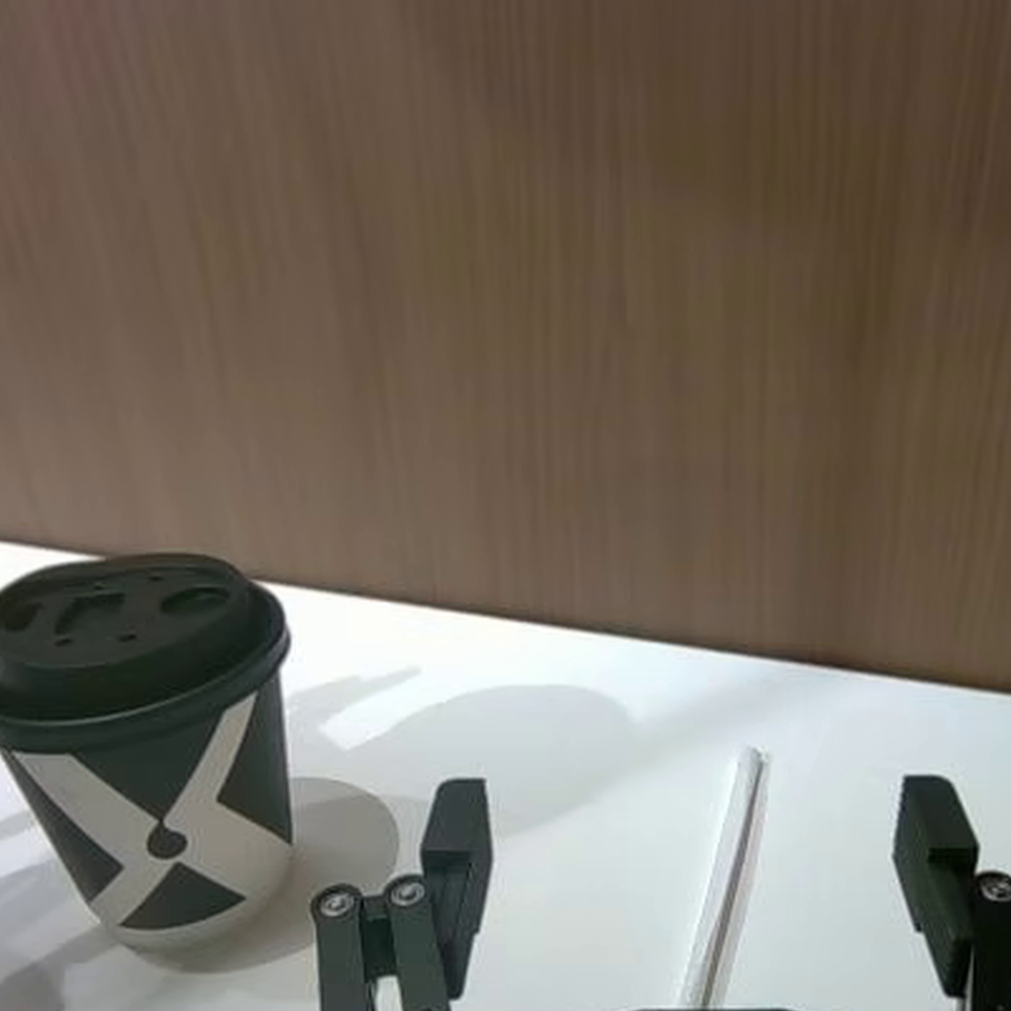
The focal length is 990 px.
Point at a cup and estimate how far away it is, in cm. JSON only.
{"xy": [121, 688], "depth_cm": 25.6}
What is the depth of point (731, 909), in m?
0.320
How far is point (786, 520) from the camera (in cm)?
42.3
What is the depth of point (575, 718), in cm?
41.4
